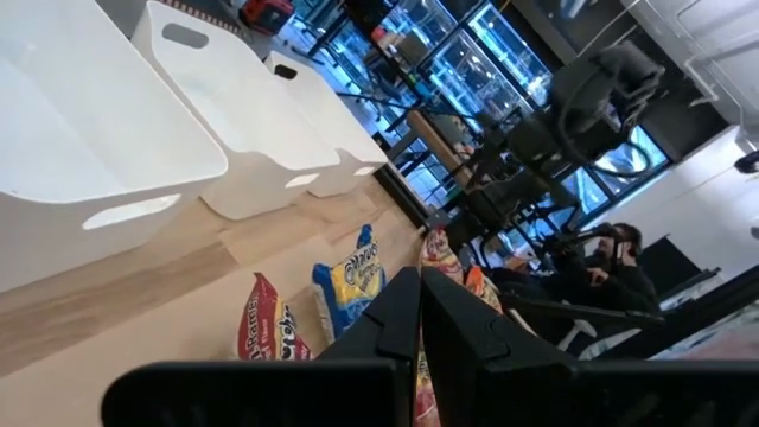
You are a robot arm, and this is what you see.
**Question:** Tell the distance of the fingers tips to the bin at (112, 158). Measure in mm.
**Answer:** 274 mm

